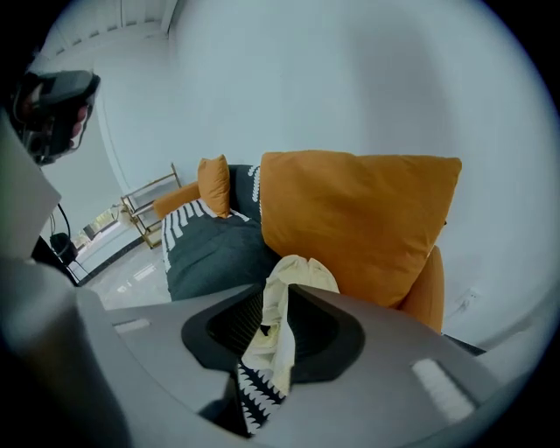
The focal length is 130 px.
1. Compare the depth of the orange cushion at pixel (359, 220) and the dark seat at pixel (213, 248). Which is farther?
the dark seat
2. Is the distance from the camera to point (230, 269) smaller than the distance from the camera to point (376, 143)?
no
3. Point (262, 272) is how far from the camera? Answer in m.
0.470 m
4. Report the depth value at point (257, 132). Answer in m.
0.554 m
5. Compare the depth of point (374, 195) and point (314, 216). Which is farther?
point (314, 216)
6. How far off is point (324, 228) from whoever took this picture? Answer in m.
0.284 m
